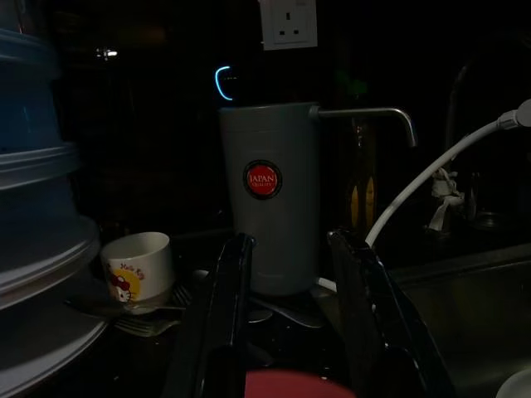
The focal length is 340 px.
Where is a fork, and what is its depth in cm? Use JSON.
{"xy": [135, 327], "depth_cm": 38.4}
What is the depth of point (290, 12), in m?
0.463
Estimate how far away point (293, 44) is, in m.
0.475
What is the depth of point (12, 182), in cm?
28.0
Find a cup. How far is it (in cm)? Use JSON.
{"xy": [137, 260], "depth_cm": 38.7}
